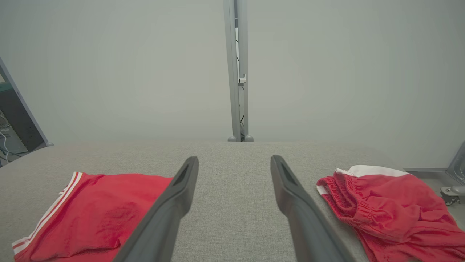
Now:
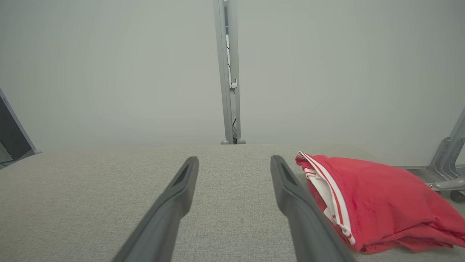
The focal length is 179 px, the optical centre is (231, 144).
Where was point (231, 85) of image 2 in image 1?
[239, 80]
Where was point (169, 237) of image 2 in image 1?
on the gripper
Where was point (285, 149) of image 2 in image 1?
[294, 148]
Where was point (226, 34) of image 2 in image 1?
[236, 27]
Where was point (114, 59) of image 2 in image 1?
[122, 52]
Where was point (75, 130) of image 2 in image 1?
[85, 123]
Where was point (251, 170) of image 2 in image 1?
[257, 170]
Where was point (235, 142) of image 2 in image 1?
[243, 138]
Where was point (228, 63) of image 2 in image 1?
[237, 57]
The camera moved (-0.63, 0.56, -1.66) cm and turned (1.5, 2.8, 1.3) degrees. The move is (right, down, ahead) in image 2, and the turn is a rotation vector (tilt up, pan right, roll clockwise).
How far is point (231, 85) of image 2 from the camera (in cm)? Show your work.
Match in image 1: (239, 80)
Lens distortion: small
Corrected for the turn = (239, 80) rotated by (-1.5, -2.8, -1.3) degrees = (229, 85)
Disparity in x = 229 - 231 = -2 px, too small to triangulate
Depth by eye ≈ 73.9 cm
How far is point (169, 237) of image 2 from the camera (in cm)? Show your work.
Match in image 1: it moves with the camera, so can't triangulate
Depth by eye ≈ 6.8 cm
